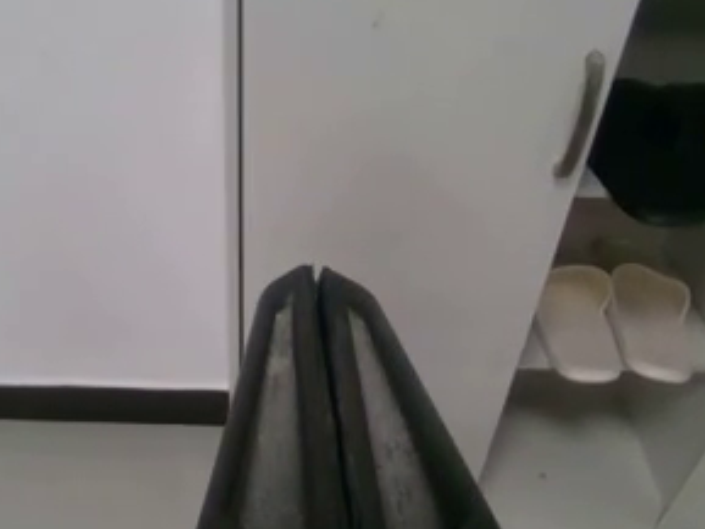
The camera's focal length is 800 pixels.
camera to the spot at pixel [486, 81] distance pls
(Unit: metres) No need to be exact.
roughly 0.52 metres
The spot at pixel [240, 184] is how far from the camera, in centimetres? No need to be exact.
roughly 55 centimetres
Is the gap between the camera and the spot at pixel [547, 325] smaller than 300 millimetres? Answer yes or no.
no
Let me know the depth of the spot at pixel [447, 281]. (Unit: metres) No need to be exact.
roughly 0.63 metres
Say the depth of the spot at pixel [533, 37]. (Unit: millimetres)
roughly 509 millimetres
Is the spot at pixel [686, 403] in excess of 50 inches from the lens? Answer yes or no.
no
